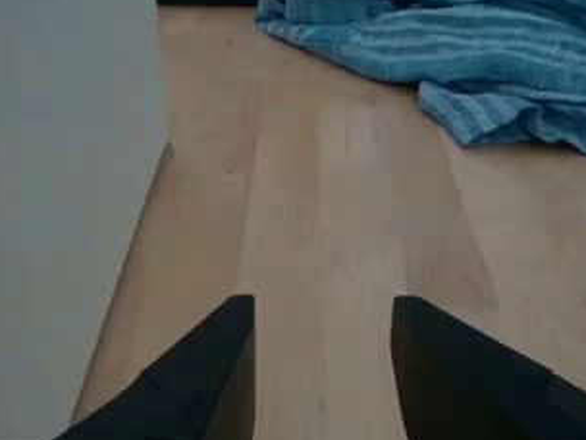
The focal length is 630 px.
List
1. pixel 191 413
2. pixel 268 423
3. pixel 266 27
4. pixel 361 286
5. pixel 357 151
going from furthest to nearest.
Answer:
pixel 266 27 > pixel 357 151 > pixel 361 286 > pixel 268 423 > pixel 191 413

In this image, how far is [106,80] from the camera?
278 mm

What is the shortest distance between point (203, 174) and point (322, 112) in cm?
12.1

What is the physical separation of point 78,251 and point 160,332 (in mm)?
61

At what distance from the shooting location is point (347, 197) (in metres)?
0.381

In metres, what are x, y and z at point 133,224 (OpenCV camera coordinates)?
(-0.087, 0.003, 0.337)

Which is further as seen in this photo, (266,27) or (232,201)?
(266,27)

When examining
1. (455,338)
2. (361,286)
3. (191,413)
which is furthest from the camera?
(361,286)

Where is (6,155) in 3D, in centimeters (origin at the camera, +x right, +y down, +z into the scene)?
(-8.4, -1.9, 17.9)

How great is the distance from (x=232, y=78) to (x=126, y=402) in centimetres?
47.8

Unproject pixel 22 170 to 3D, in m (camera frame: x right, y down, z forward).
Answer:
(-0.084, -0.015, 0.190)

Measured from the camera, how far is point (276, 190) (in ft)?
1.262

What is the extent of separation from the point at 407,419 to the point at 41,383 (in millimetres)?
155

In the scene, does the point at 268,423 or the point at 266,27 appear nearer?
the point at 268,423

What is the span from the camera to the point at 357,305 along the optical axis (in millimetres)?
304

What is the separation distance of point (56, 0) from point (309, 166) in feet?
0.712

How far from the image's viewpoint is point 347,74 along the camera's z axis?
1.759ft

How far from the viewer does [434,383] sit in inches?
3.43

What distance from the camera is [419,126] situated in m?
0.458

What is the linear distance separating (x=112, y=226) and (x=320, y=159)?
0.548ft

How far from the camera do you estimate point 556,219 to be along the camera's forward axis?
0.368m

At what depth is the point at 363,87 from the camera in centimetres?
51.4

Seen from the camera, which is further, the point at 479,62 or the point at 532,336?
the point at 479,62
